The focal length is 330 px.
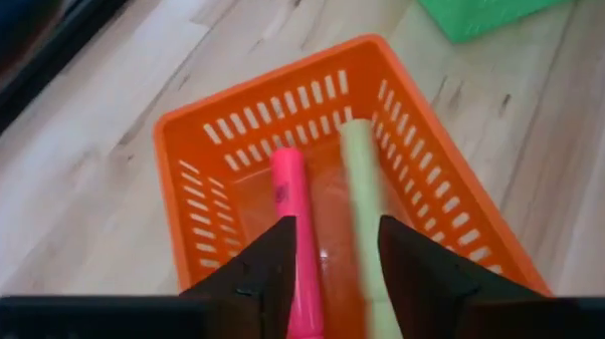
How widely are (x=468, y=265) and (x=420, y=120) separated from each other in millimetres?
72

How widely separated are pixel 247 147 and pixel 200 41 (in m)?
0.12

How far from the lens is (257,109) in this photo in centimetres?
15.9

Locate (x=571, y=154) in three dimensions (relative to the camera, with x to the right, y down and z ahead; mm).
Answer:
(142, -8, 167)

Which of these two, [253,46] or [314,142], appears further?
[253,46]

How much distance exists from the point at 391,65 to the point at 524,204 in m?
0.10

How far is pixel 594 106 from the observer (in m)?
0.17

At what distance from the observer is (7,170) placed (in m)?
0.23

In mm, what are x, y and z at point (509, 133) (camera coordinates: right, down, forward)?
(115, -20, 178)

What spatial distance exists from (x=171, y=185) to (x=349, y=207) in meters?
0.09

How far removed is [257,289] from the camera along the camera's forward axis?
60 millimetres

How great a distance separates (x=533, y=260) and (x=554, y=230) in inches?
0.75

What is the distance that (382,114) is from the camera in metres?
0.16

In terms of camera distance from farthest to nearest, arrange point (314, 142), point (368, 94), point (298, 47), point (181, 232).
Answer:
point (298, 47), point (314, 142), point (368, 94), point (181, 232)

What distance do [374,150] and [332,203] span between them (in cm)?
3.6

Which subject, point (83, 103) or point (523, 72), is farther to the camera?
point (83, 103)

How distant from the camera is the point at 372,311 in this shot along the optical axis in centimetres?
13.6

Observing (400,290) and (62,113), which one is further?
(62,113)

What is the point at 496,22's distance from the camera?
197 millimetres

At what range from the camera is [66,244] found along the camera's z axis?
198 mm

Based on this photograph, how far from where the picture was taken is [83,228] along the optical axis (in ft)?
0.66

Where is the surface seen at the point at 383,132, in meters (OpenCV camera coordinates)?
(0.041, -0.019, 0.165)

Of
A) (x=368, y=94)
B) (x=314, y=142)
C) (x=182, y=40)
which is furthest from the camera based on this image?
(x=182, y=40)
